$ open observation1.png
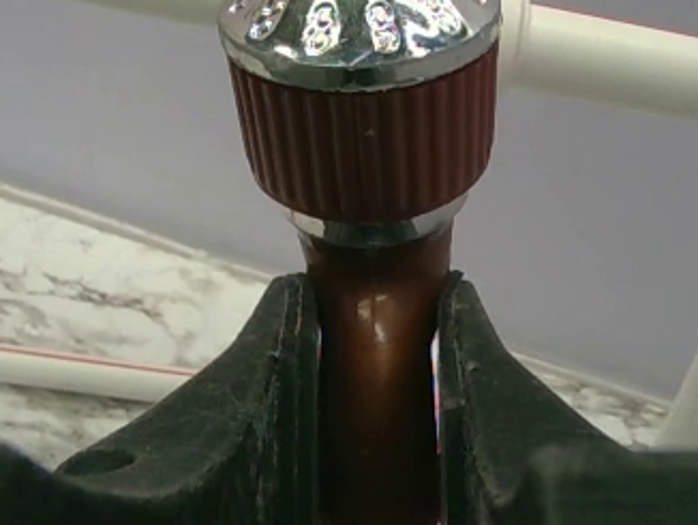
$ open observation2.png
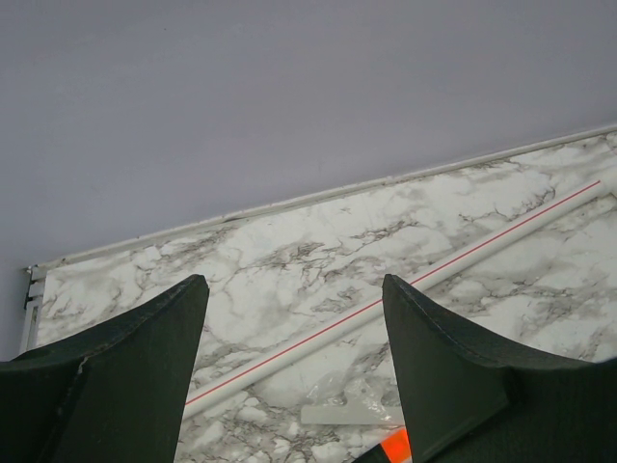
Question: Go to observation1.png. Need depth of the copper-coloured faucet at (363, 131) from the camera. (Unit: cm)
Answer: 10

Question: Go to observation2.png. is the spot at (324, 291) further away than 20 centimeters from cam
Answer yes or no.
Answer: yes

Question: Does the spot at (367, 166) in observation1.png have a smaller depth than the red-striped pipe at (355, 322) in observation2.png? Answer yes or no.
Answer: yes

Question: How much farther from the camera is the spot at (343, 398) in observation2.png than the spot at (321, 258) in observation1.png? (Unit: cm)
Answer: 32

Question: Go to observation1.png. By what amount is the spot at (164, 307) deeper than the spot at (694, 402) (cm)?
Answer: 38

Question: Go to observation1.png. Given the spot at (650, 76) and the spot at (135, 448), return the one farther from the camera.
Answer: spot at (650, 76)

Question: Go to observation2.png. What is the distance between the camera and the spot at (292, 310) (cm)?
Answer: 52

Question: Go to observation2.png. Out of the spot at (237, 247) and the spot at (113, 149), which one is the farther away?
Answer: spot at (237, 247)

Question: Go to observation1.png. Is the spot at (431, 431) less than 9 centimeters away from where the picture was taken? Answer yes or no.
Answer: no

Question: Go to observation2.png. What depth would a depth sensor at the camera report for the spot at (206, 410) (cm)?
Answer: 47

